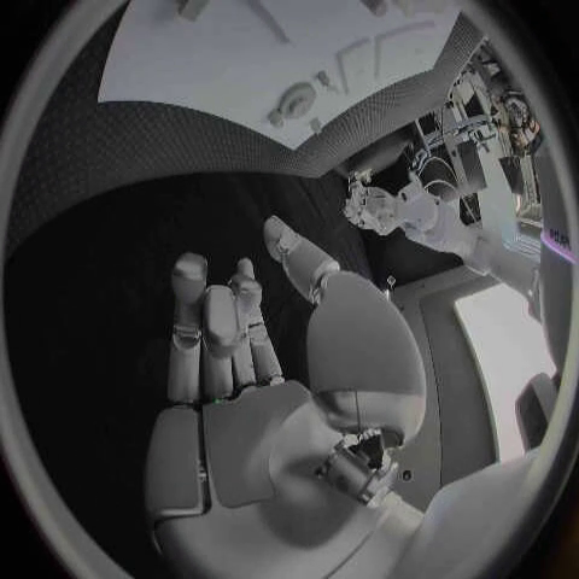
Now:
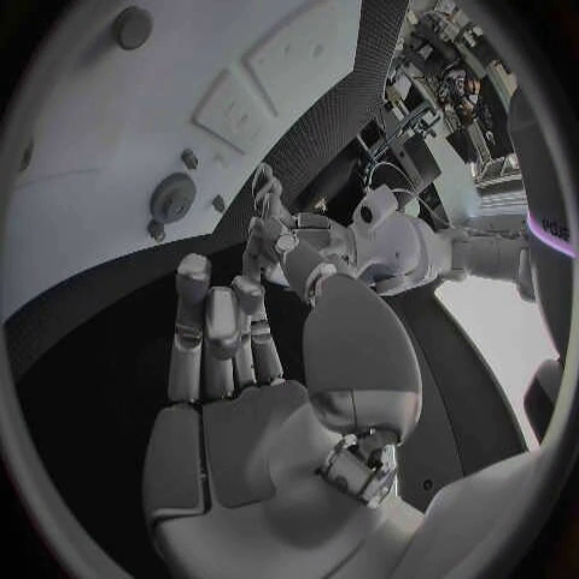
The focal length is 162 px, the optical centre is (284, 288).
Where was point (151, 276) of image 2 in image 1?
[239, 164]
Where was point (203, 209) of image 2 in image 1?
[305, 123]
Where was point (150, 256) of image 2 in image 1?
[251, 141]
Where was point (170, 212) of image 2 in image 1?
[295, 109]
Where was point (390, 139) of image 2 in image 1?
[445, 134]
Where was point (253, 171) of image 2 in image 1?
[344, 112]
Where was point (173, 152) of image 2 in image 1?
[316, 68]
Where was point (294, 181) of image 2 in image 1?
[361, 137]
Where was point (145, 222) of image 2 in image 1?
[271, 107]
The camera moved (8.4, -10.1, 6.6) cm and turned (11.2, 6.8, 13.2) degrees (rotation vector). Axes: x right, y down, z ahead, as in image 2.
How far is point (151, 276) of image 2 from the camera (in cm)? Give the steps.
In image 1: (239, 164)
Lens distortion: too large to triangulate
Depth: about 24.9 cm
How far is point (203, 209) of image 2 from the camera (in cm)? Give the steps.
In image 1: (305, 123)
Lens distortion: too large to triangulate
Depth: about 23.9 cm
